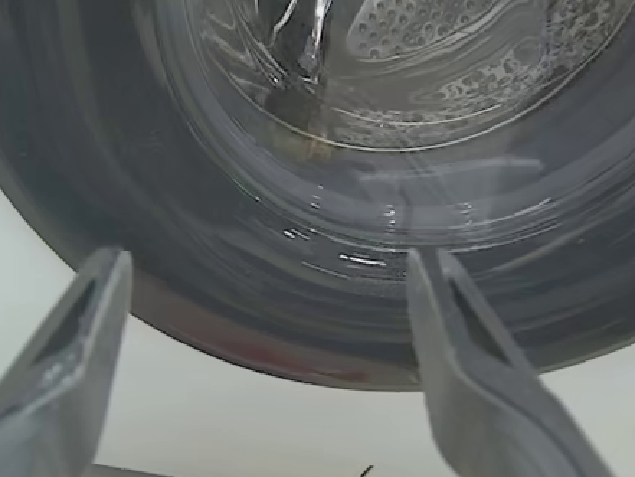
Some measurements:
Operator: quick check: the point at [159, 137] or the point at [585, 291] closer to cam? Reply in plain English.
Robot: The point at [159, 137] is in front.
Operator: depth from camera for the point at [426, 147]
Reply in plain English.
Robot: I'd estimate 17.0 inches.
Operator: Please report the distance between the lens and the point at [228, 121]. Reply in plain English.
Robot: Approximately 15.3 inches.
Operator: Depth estimate for the point at [582, 327], please. Reply in plain English.
Robot: 17.5 inches, roughly.
Operator: For my depth test, please say which of the point at [157, 456] and the point at [111, 218] is the farther object. Reply in plain English.
Robot: The point at [157, 456] is the farther one.
